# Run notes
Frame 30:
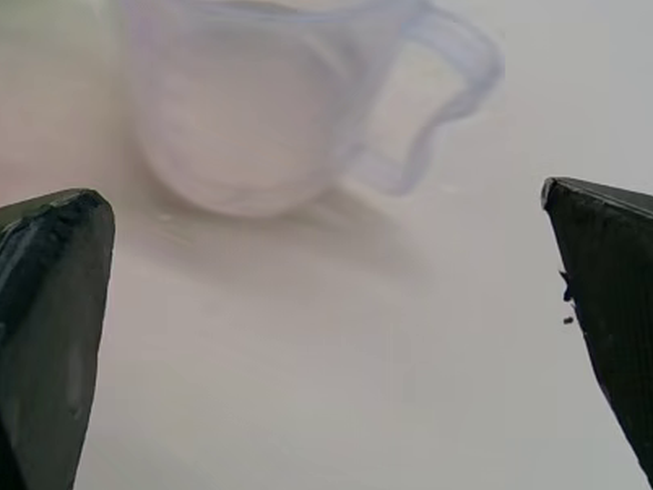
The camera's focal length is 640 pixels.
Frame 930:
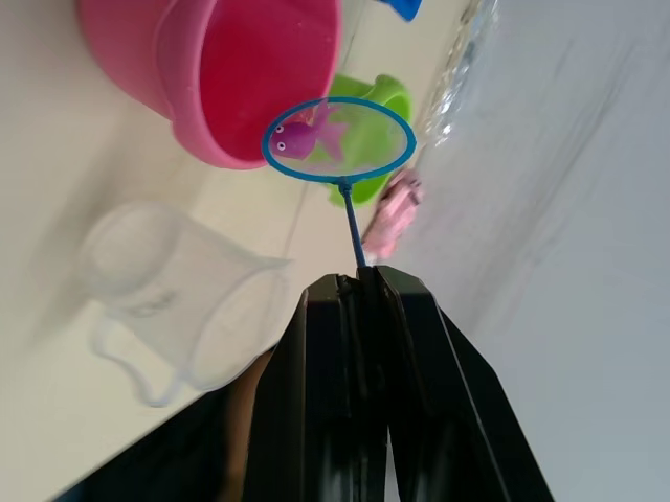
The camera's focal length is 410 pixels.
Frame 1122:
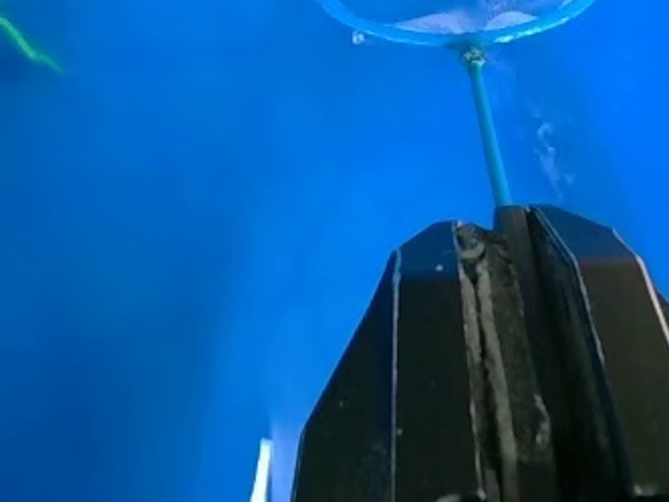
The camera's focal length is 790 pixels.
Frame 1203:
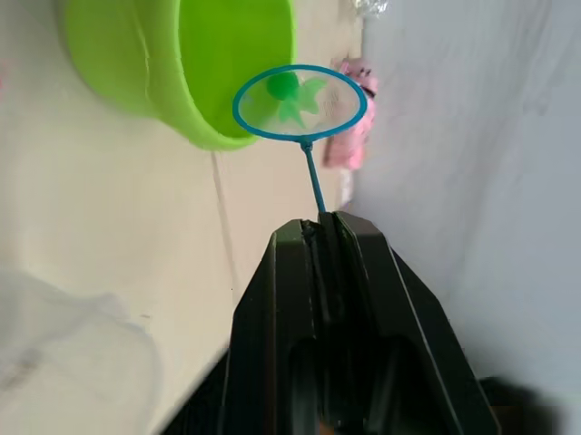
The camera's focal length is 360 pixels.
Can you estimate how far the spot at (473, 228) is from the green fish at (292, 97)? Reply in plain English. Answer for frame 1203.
Looks like 66.2 centimetres.
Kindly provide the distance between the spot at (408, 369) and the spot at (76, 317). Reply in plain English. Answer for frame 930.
Around 30.7 centimetres, point to point.
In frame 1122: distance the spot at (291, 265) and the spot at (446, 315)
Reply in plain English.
11.5 centimetres or so.
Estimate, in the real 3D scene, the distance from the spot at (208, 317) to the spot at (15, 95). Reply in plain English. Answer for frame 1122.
Close to 6.2 centimetres.
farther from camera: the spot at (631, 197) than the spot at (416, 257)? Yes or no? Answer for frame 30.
no
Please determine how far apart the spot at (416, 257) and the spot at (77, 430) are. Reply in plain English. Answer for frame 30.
~13.8 centimetres
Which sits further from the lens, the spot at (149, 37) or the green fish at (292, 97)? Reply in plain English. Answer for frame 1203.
The more distant is the green fish at (292, 97).
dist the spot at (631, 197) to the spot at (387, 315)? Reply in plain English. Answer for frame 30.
11.5 centimetres
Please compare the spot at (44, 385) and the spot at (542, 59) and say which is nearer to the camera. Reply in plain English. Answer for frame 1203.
The spot at (44, 385).
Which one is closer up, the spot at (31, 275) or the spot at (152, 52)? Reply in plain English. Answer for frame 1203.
The spot at (152, 52), it seems.
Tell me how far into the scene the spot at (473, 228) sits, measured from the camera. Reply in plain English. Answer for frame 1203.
Its depth is about 73.6 centimetres.
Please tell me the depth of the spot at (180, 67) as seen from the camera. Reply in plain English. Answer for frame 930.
Maybe 16.5 centimetres.
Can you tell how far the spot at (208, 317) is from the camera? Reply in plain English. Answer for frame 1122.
17.5 centimetres or so.
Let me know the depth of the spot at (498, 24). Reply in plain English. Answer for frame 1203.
Around 54.8 centimetres.
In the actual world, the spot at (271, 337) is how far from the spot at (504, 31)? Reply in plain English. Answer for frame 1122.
Approximately 8.4 centimetres.
